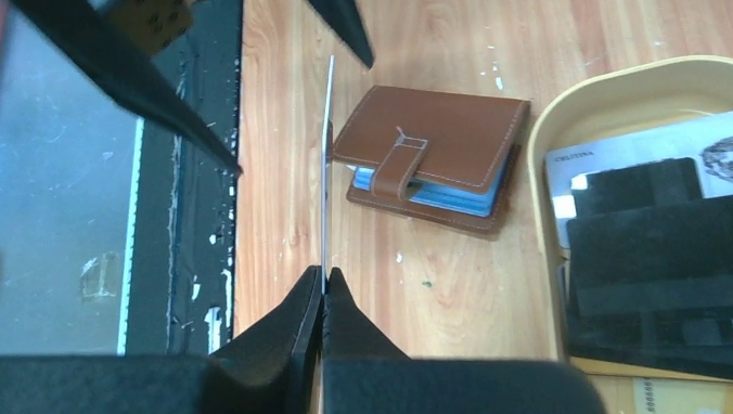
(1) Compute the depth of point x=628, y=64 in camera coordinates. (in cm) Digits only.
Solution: 26.6
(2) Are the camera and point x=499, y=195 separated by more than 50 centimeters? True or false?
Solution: False.
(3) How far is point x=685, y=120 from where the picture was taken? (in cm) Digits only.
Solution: 23.5
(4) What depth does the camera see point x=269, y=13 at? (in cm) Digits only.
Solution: 40.8
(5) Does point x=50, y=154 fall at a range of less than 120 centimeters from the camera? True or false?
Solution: True.
